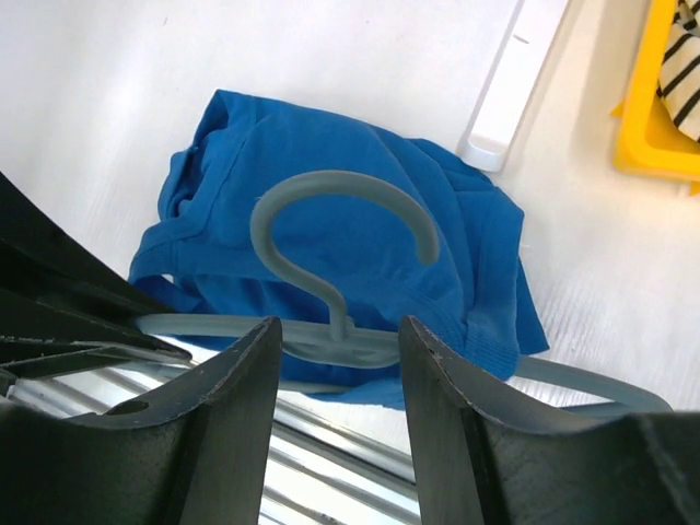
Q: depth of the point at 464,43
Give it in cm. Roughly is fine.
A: Around 33 cm.
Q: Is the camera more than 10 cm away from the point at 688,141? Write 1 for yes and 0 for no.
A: 1
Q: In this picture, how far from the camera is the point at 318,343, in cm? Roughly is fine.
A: Somewhere near 18 cm.
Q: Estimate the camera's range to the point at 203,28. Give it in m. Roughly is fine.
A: Maybe 0.38 m.
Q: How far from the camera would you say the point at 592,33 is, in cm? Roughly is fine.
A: I'd estimate 31 cm.
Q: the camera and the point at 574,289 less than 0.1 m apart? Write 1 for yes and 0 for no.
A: 0
